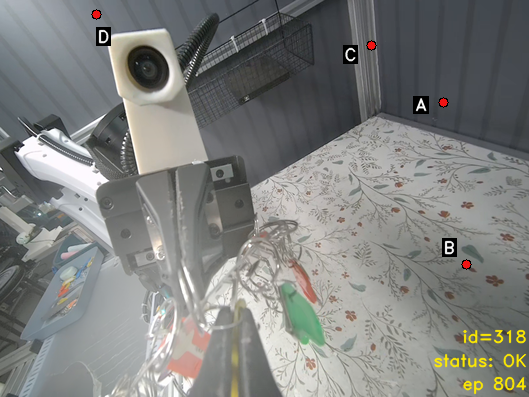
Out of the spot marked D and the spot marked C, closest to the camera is the spot marked D.
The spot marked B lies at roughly 39.5cm from the camera.
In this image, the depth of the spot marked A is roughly 62.2cm.
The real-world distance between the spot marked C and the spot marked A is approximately 25.8cm.
